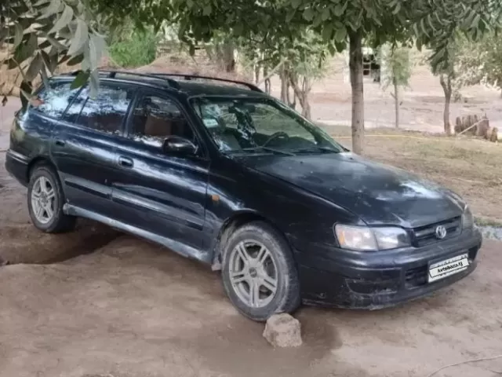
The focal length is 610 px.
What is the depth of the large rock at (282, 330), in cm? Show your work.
Edge pixels: (263, 331), (301, 331)
True size ~ 25.1 cm
Size in the image = 301 - 263 = 38 px
Distance = focal length * true size / size in the image = 610 * 25.1 / 38 = 402.9 cm
